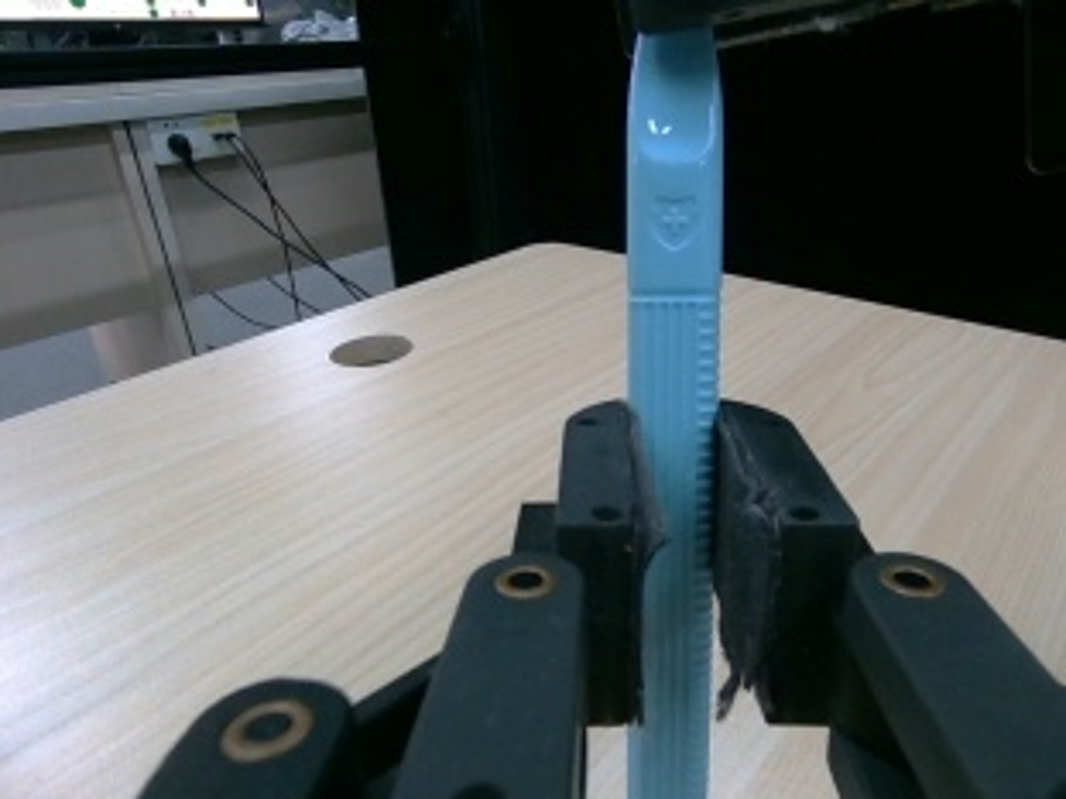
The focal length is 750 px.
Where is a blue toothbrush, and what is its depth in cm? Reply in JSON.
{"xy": [676, 396], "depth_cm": 9.0}
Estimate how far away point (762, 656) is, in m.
0.076
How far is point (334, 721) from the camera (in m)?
0.056
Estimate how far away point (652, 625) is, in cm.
9.9
